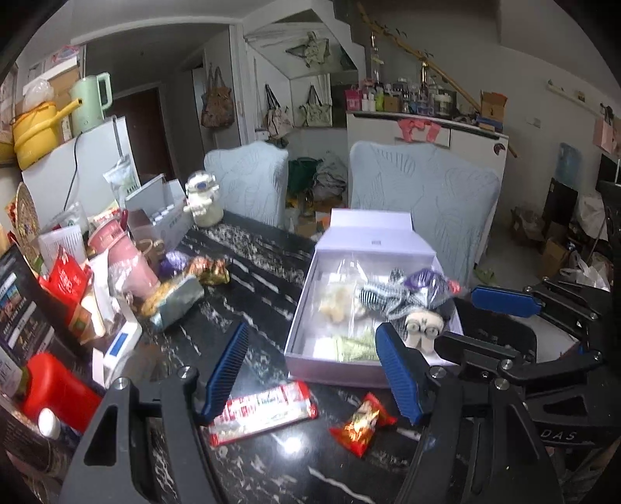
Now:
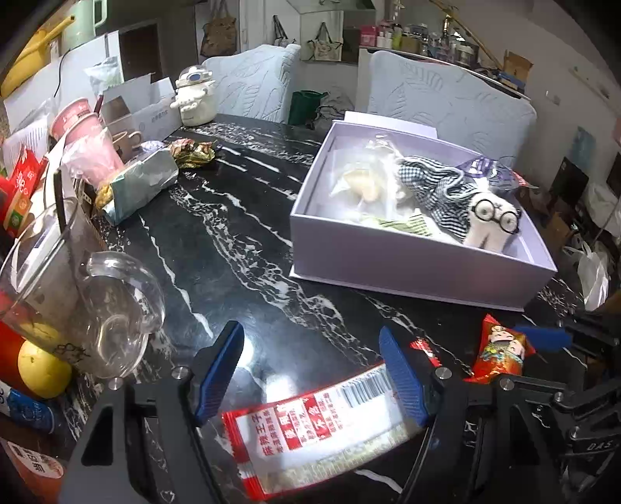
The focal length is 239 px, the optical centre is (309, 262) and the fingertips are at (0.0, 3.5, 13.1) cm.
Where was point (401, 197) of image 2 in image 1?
[362, 313]
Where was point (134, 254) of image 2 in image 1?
[184, 357]
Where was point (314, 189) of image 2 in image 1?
[300, 321]
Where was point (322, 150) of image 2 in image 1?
[308, 278]
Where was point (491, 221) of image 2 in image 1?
[419, 331]
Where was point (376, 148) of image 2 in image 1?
[346, 271]
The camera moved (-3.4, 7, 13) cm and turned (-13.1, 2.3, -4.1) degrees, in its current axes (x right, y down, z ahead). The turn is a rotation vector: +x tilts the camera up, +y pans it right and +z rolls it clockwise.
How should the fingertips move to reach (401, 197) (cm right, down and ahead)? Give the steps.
Same point in image 1: (362, 313)
Lens distortion: too large to triangulate
Depth: about 23.3 cm
Right of the camera: about 9.7 cm
Down from the camera: about -6.9 cm
Offset = (right, down, depth) - fingertips = (9.7, -6.9, 23.3) - (0.0, 3.5, 13.1) = (9.7, -10.4, 10.2) cm
Between the fingers? no
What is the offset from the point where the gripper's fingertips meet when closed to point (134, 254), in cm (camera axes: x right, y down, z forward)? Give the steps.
Same point in image 1: (184, 357)
Lens distortion: too large to triangulate
Depth: about 20.0 cm
Right of the camera: about -18.3 cm
Down from the camera: about -0.8 cm
Offset = (right, down, depth) - fingertips = (-18.3, -0.8, 20.0) - (0.0, 3.5, 13.1) = (-18.3, -4.3, 6.9) cm
Between the fingers? no
